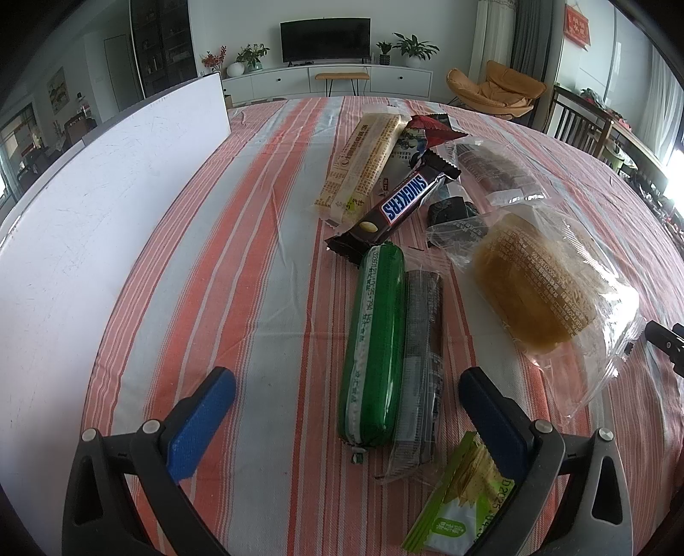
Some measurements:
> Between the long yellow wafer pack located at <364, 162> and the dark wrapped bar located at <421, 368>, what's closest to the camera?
dark wrapped bar
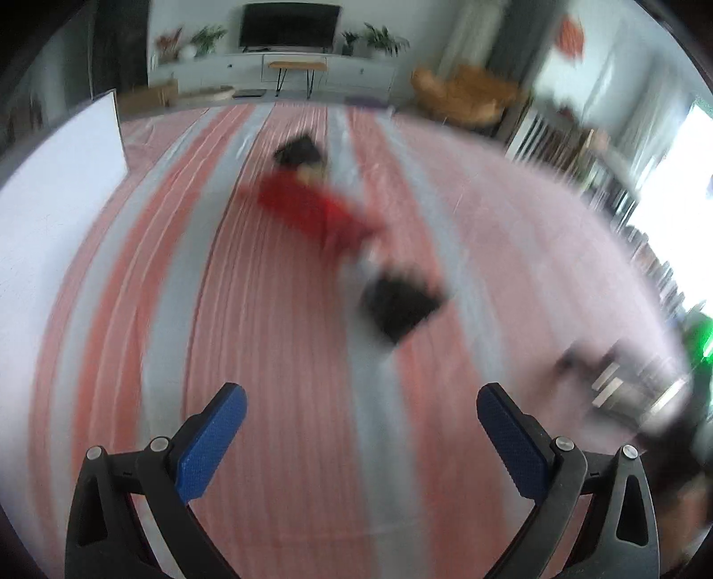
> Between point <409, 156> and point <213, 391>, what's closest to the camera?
point <213, 391>
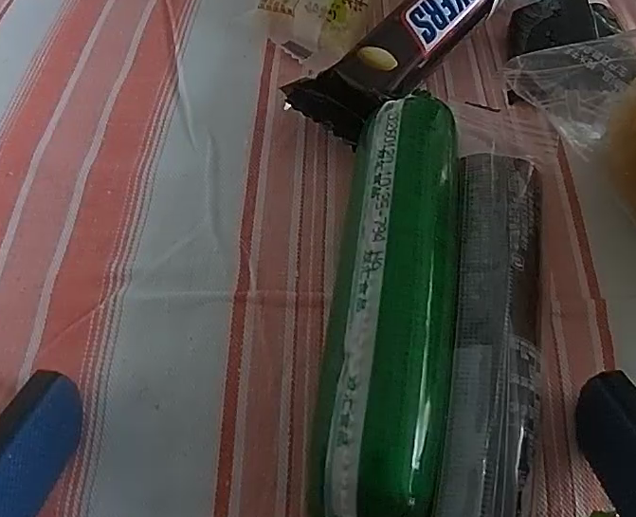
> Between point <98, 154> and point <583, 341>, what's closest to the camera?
point <583, 341>
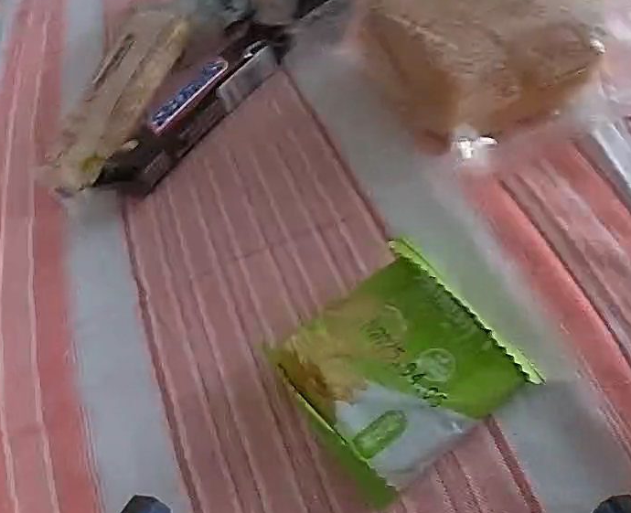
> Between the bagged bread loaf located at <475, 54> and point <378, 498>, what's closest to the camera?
point <378, 498>
